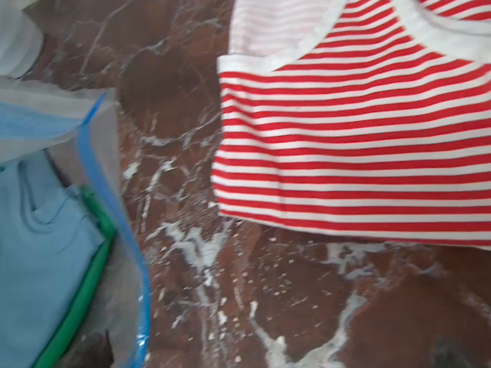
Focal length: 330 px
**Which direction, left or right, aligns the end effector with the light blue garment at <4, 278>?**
Easy: left.

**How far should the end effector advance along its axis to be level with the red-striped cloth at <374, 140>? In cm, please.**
Close to 13.5 cm.

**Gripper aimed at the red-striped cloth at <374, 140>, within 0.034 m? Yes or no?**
no

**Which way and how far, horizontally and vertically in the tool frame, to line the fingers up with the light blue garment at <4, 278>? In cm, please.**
It's 28.7 cm to the left and 18.4 cm down in the gripper's frame.

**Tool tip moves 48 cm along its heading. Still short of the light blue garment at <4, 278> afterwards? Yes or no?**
no

